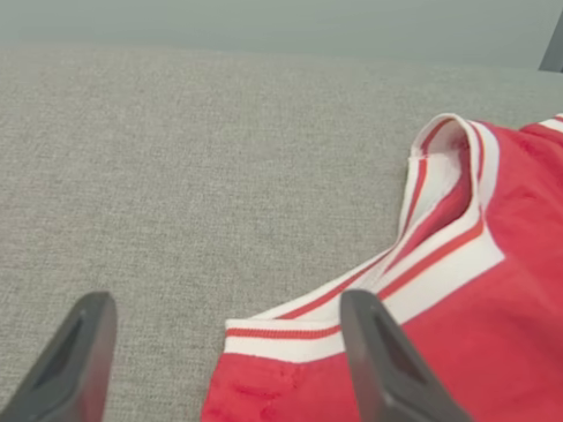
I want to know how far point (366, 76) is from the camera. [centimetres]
The camera is 36.8 cm from point (366, 76).
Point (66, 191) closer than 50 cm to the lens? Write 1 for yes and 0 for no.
1
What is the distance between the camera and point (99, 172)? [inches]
That's 9.9 in.
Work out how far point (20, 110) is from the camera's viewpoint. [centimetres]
29.6 cm, roughly.
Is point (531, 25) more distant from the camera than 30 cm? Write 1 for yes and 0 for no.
1
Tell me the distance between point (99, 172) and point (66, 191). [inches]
The distance is about 0.8 in.
